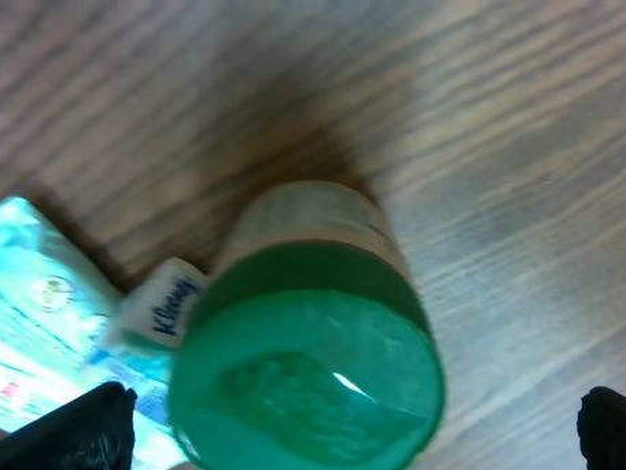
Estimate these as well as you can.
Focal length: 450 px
From the hand's current position, the tissue pack @ (15,330) is to the left.
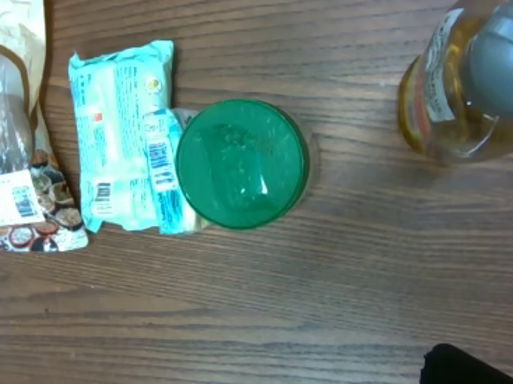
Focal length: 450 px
From the hand's current position, the white barcode label @ (4,201) is to the left.
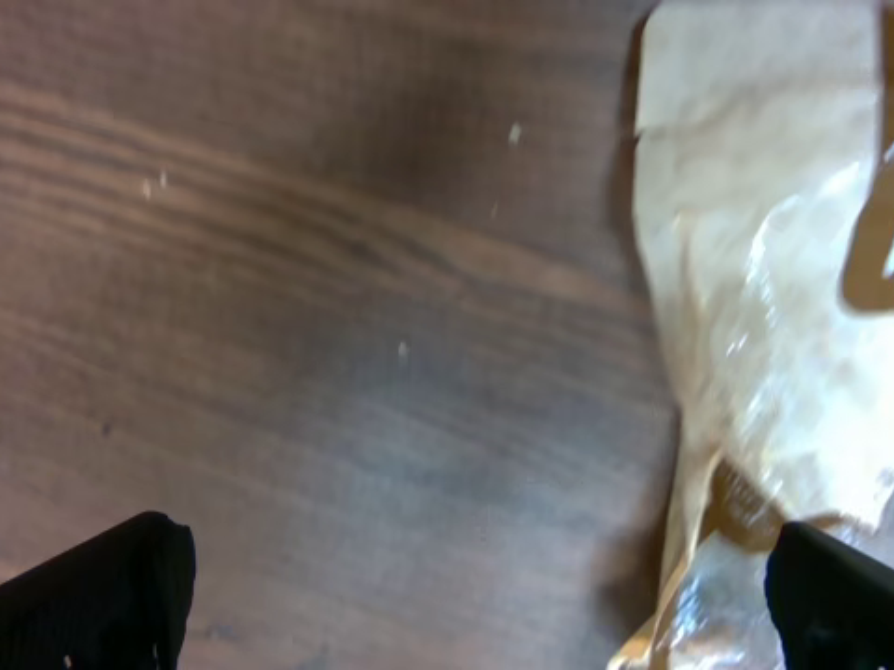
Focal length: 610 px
From the hand's current position, the bag @ (807,280) is to the right.
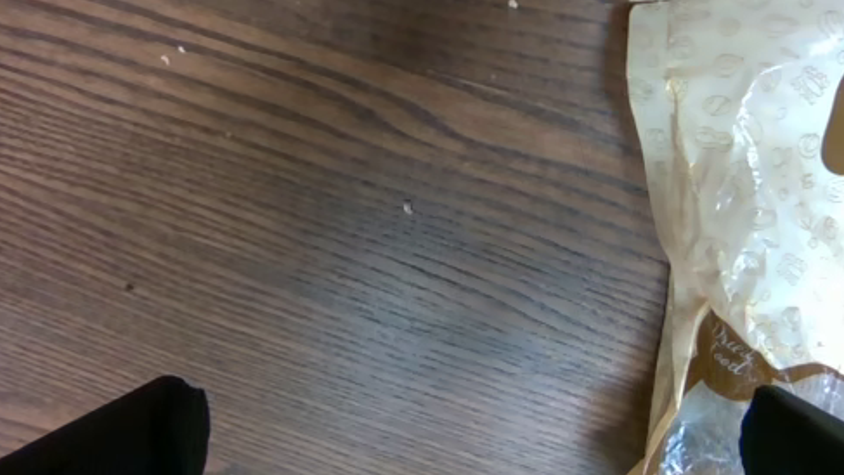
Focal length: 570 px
From the hand's current position, the snack bag @ (763,143) is to the right.
